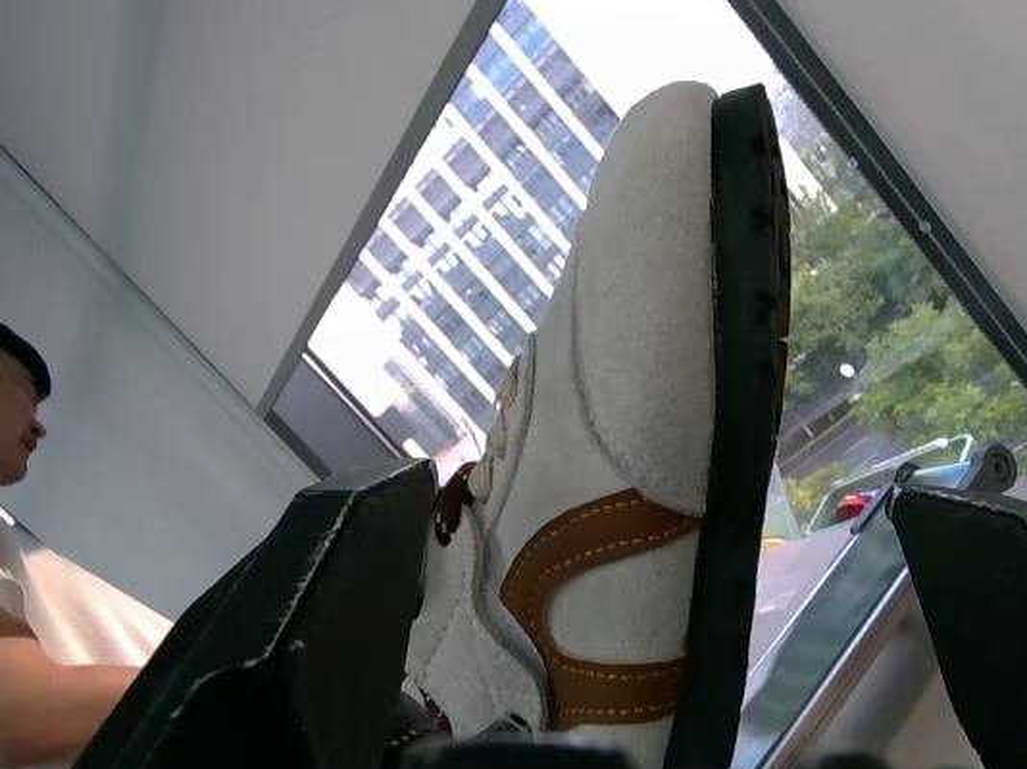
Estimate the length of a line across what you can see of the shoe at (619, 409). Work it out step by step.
Real span ≈ 11.1 cm
Endpoints: (566, 728), (673, 85)
Span in the image = √((673 − 566)² + (728 − 85)²) = 652 px
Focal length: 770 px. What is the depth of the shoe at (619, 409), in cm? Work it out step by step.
Distance from the camera = focal length × real span ÷ span in the image = 770 × 11.1 ÷ 652 = 13.1 cm
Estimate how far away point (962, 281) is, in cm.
87.6
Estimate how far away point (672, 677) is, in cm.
11.9
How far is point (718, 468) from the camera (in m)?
0.116
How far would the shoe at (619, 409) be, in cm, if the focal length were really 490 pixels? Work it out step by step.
Distance from the camera = focal length × real span ÷ span in the image = 490 × 11.1 ÷ 652 = 8.3 cm
